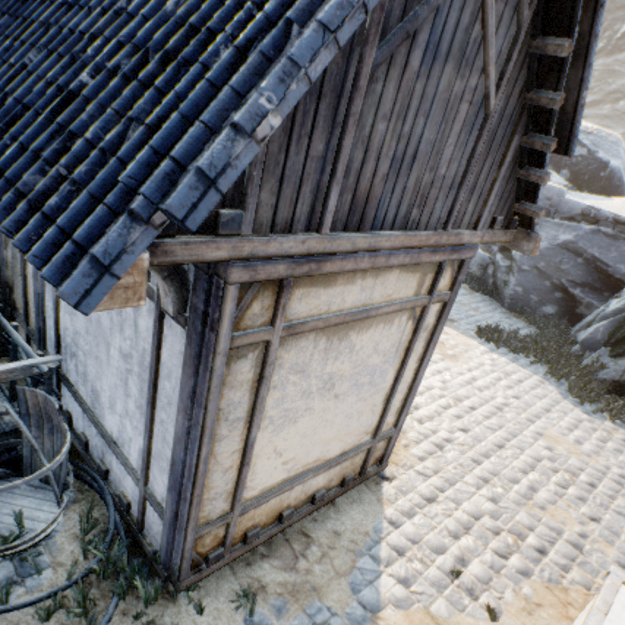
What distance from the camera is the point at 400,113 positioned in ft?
10.4

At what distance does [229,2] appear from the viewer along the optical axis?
2452 millimetres

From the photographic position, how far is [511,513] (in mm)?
5699

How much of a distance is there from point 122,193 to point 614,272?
13.6 metres

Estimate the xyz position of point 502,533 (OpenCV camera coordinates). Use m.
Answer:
(2.24, 2.62, 5.34)

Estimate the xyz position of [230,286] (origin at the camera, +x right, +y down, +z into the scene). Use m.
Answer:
(-0.47, -0.14, 2.70)

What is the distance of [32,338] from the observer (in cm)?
554

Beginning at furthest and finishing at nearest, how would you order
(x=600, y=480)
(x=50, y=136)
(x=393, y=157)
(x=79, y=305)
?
(x=600, y=480) → (x=393, y=157) → (x=50, y=136) → (x=79, y=305)

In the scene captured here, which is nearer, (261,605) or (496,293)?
(261,605)

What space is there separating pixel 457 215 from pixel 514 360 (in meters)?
6.81

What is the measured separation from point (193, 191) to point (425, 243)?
2.63 meters

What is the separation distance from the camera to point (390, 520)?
201 inches

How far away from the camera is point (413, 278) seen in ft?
13.8

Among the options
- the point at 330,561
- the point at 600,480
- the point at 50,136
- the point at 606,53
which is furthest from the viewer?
the point at 606,53

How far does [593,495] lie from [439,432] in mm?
2229

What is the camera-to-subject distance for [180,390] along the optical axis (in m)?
3.17

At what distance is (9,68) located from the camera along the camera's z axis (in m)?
3.43

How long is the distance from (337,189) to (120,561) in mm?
3427

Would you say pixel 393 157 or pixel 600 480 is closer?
pixel 393 157

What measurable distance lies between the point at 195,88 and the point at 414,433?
569 centimetres

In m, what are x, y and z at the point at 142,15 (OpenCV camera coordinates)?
(-0.98, -1.70, 2.85)

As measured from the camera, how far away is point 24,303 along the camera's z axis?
5.55 meters

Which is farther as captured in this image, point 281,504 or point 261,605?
point 281,504
